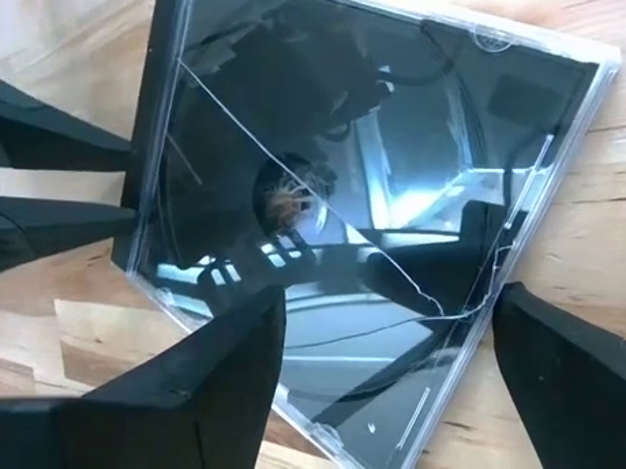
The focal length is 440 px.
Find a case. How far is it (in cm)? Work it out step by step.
Location: (360, 128)
Endpoints: (290, 422), (394, 4)
Size in pixels = √((394 − 290)² + (422 − 4)²) = 431 px
Physical size ≈ 11.6 cm
Depth = focal length × physical size ÷ size in pixels = 440 × 11.6 ÷ 431 = 11.8 cm
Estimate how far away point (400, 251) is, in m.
0.11
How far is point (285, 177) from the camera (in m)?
0.12
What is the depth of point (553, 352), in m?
0.08
